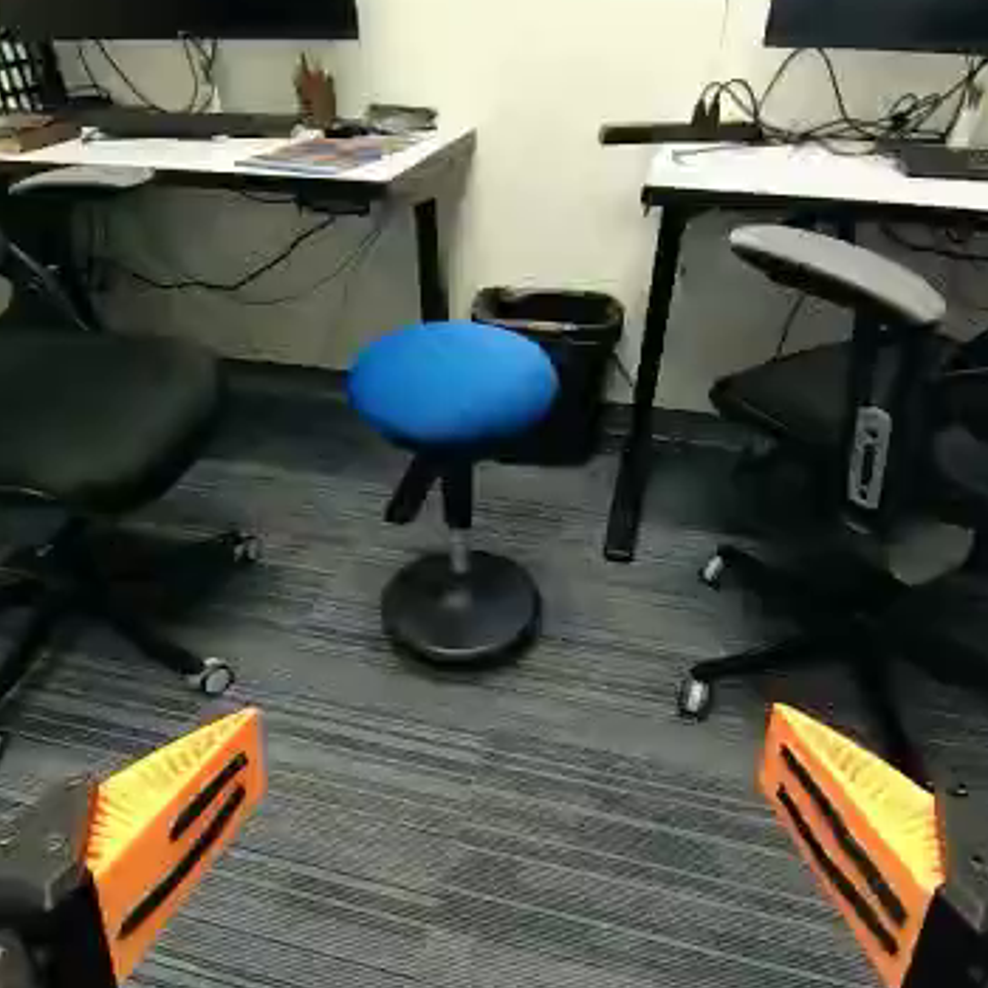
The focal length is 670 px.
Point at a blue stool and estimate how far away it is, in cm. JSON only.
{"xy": [450, 390], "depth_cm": 96.0}
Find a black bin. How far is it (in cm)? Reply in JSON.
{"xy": [574, 326], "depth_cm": 162.1}
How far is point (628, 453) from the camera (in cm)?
174.1
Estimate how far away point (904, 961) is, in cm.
12.0
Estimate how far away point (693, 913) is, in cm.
97.7
